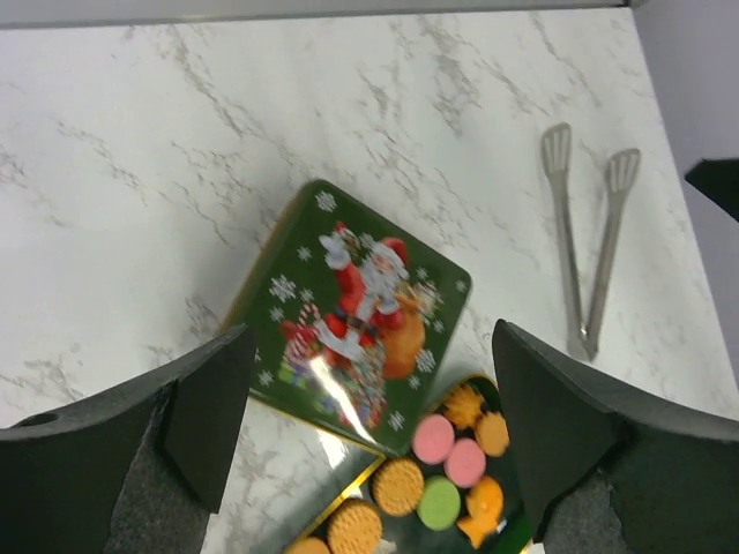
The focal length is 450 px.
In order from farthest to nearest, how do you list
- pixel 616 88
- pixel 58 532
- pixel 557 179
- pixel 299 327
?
pixel 616 88
pixel 557 179
pixel 299 327
pixel 58 532

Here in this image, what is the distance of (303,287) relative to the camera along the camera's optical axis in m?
0.33

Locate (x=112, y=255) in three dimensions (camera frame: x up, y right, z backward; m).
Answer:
(0.017, -0.198, -0.337)

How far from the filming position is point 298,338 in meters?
0.33

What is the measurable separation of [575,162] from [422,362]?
1.166 feet

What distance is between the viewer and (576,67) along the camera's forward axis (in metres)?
0.58

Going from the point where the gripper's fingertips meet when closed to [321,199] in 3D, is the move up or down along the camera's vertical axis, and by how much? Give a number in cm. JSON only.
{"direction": "up", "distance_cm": 7.9}

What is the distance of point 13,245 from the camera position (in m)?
0.31

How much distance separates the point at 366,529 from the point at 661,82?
2.357 feet

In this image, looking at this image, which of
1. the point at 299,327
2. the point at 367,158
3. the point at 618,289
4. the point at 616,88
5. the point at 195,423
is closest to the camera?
the point at 195,423

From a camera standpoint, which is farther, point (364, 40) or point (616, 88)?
point (616, 88)

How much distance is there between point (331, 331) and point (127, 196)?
0.19 meters

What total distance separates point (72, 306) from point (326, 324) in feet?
0.60

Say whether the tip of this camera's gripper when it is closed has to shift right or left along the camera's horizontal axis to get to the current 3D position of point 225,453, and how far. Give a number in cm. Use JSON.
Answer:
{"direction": "left", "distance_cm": 3.9}

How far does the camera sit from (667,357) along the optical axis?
23.62 inches

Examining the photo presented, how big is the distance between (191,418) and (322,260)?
24.5cm

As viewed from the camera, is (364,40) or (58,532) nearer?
(58,532)

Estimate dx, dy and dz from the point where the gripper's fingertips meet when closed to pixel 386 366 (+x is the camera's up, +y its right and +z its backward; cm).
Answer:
(-5.0, 0.9, -20.4)

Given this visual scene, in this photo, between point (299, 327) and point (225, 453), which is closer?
point (225, 453)

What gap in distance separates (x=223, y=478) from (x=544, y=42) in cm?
61.3

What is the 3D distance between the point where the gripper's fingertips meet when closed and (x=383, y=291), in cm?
20.9

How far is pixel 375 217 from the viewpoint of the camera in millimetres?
364

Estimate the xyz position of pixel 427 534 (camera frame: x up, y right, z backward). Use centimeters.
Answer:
(-23.9, 4.8, -41.9)

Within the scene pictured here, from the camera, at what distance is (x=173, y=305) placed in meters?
0.35

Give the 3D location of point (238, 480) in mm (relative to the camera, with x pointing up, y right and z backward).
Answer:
(-161, -110, -359)

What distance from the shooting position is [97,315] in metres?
0.33

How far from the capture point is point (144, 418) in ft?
0.26
